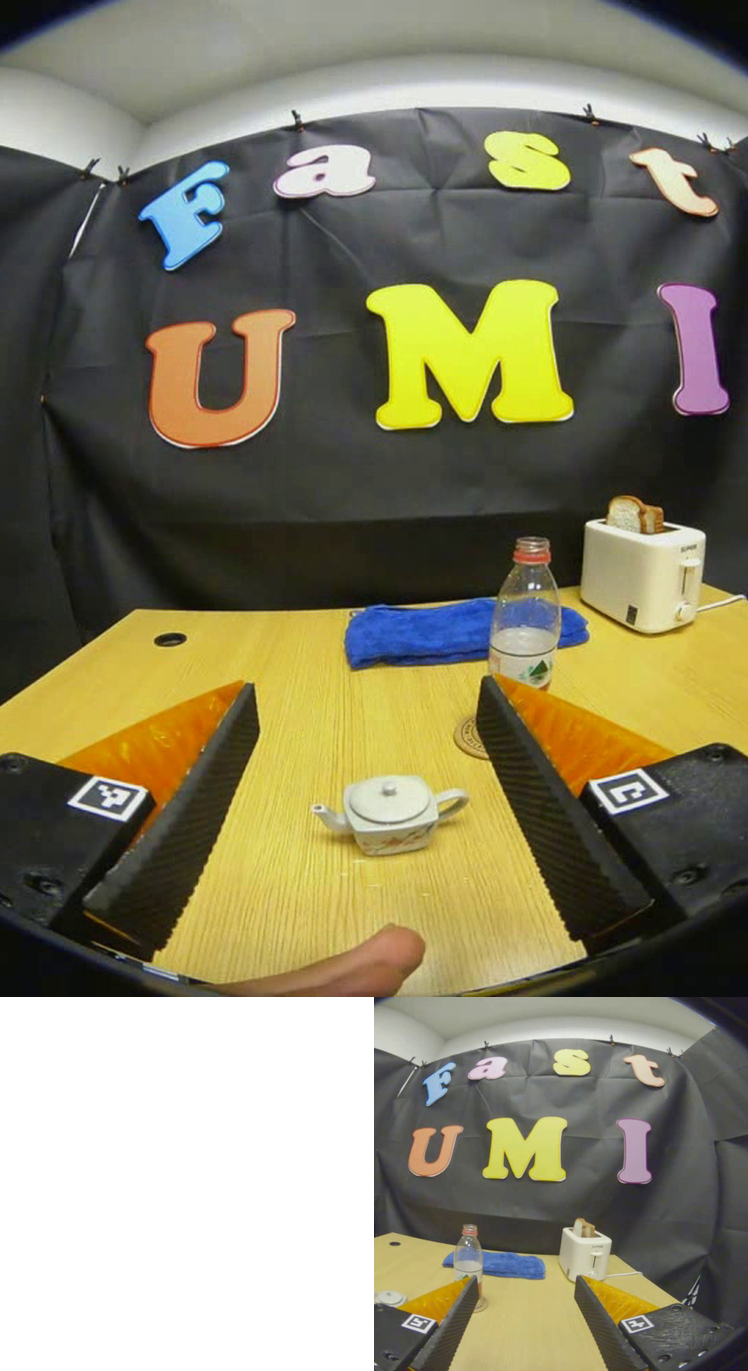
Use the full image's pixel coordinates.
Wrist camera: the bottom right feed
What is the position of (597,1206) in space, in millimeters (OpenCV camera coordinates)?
(143, 98, 726)

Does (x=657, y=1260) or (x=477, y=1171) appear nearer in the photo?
(x=657, y=1260)

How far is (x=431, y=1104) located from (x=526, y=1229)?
3.303ft

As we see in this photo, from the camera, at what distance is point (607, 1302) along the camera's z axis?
0.303 ft

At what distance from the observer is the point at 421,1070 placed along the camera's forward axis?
926 millimetres

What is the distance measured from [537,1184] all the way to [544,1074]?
0.661 meters

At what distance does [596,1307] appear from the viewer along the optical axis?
0.288ft

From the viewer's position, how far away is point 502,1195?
2.467 feet

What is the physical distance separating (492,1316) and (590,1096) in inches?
38.20

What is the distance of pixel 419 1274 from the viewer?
15.10 inches

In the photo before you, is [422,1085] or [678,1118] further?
[422,1085]

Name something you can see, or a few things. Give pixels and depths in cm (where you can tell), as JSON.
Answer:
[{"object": "water bottle", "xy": [469, 1261]}, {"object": "teapot", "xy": [388, 1297], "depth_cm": 15.5}]

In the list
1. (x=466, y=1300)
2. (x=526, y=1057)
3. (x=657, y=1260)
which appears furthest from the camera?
(x=526, y=1057)

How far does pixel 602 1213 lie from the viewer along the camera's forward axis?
2.385 feet

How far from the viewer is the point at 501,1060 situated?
876 mm

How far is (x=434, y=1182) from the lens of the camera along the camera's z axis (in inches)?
30.46

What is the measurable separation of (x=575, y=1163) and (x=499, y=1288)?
1.856 ft

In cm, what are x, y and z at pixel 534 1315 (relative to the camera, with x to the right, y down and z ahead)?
(-4.4, 32.6, 31.6)
